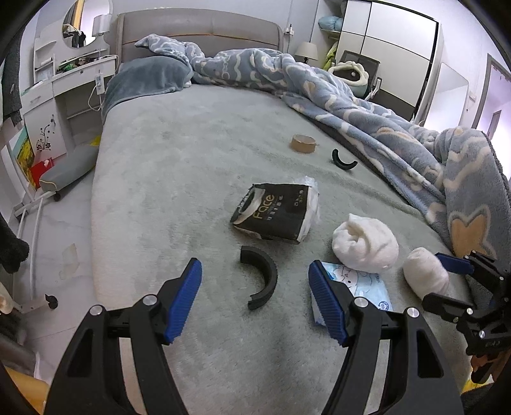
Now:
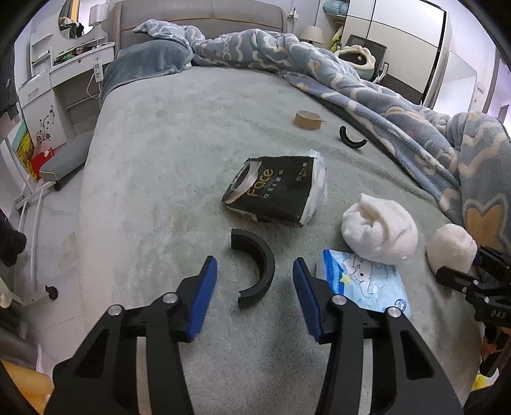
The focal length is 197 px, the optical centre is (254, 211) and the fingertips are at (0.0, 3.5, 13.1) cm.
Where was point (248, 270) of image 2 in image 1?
[255, 279]
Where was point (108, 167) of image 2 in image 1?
[120, 185]
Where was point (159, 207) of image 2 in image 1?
[174, 225]
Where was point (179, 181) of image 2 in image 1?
[191, 202]
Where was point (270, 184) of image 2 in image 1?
[272, 208]
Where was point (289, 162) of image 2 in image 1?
[287, 189]
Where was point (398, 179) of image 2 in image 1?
[386, 198]
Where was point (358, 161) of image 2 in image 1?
[349, 182]
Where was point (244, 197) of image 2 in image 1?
[250, 219]
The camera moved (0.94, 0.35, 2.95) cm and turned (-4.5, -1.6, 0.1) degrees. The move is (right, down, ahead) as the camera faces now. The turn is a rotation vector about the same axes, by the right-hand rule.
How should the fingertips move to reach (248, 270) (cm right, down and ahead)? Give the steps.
Same point in image 1: (255, 279)
Lens distortion: small
With the camera's turn undone = (255, 279) rotated by (4.5, 1.6, -0.1) degrees = (261, 262)
Parallax in x = 261 - 248 = 13 px
Pixels from centre = 261 - 254 = 7 px
Depth = (focal length * move right - pixels from centre * move ahead) / parallax = (197 * 0.94 - 7 * 2.95) / 13 = (185.18 - 20.65) / 13 = 164.53 / 13 = 12.7 cm
Right of the camera = (x - centre x) * depth / focal length = (248 - 254) * 12.7 / 197 = -0.4 cm
Down from the camera = (y - centre y) * depth / focal length = (270 - 211) * 12.7 / 197 = 3.8 cm
Offset = (right, down, depth) - fingertips = (-0.4, 3.8, 12.7) - (0.0, 3.5, 13.1) = (-0.4, 0.3, -0.4) cm
Would closing now pinch that exact spot? yes
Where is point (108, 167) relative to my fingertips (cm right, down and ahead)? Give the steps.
Same point in image 1: (120, 185)
Lens distortion: too large to triangulate
Depth ≈ 19.7 cm
Right of the camera ≈ -18.8 cm
Down from the camera ≈ -5.7 cm
Offset = (right, down, depth) - fingertips = (-18.8, -5.7, 19.7) - (0.0, 3.5, 13.1) = (-18.8, -9.2, 6.6) cm
Would closing now pinch that exact spot? no
